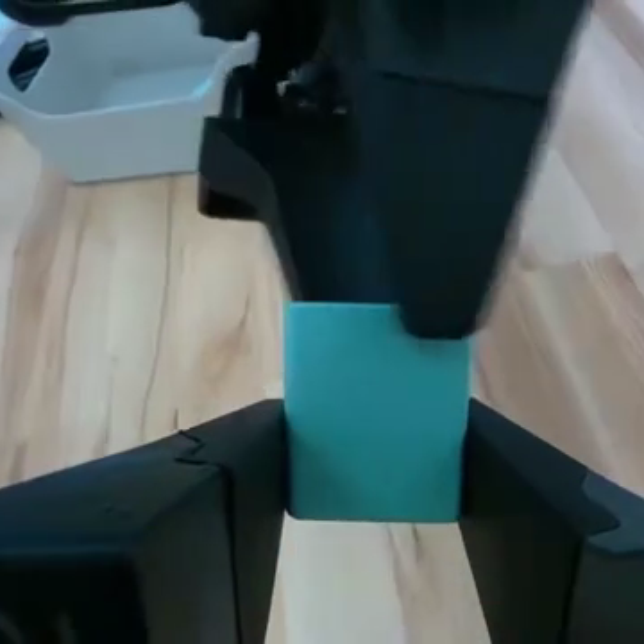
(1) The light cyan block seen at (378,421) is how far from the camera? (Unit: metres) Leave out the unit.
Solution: 0.093
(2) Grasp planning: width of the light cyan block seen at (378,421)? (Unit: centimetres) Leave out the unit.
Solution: 2.9
